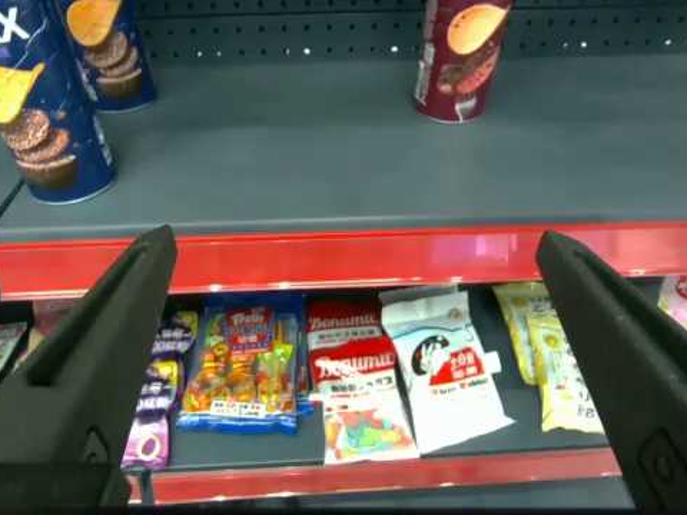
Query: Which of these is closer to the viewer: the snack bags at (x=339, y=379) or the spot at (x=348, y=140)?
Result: The spot at (x=348, y=140).
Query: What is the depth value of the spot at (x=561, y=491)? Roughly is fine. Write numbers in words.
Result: Ninety-nine centimetres.
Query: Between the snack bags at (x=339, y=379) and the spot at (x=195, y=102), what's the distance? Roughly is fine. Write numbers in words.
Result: Forty-one centimetres.
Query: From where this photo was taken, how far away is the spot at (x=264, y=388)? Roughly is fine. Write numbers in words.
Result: Sixty-six centimetres.
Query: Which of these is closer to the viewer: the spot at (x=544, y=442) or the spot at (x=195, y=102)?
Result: The spot at (x=195, y=102).
